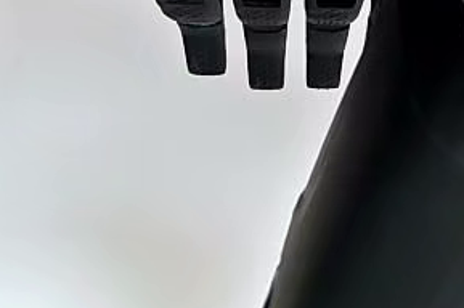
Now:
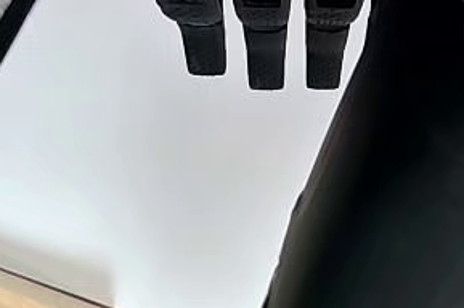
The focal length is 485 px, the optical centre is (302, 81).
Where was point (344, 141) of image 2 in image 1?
on the gripper
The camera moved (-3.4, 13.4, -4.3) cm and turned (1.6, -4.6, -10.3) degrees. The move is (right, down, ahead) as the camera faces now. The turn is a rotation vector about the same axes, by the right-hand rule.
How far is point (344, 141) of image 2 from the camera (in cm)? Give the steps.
In image 1: it moves with the camera, so can't triangulate
Depth: about 6.4 cm
